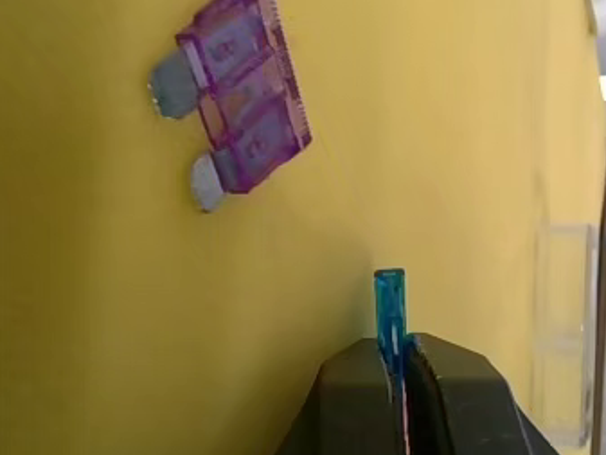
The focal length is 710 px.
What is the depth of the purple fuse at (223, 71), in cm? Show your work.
Physical size ≈ 1.9 cm
Endpoints: (197, 11), (269, 176)
Size in the image = sqrt((269 - 197)^2 + (176 - 11)^2) = 180 px
Distance from the camera = focal length * physical size / size in the image = 710 * 1.9 / 180 = 7.5 cm
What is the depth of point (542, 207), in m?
0.32
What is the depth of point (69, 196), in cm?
6.0
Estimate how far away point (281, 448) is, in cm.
7.6
